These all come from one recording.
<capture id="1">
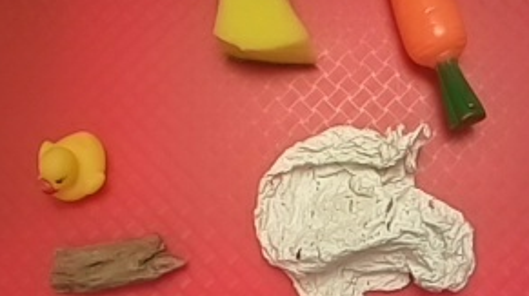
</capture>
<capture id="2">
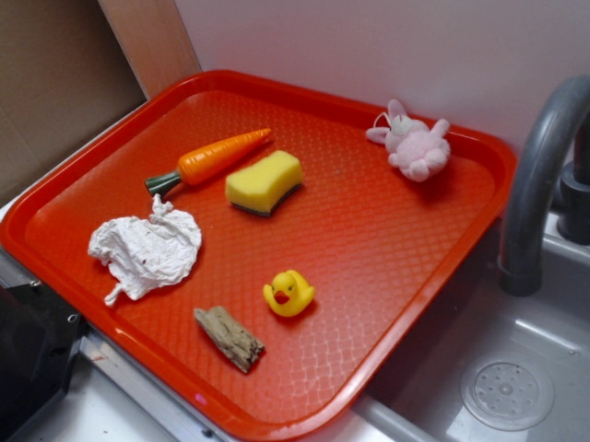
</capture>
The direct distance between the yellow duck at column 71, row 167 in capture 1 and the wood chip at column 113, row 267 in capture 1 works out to 53 mm.
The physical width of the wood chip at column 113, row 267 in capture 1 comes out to 22 mm.
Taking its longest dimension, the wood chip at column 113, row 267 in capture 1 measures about 62 mm.
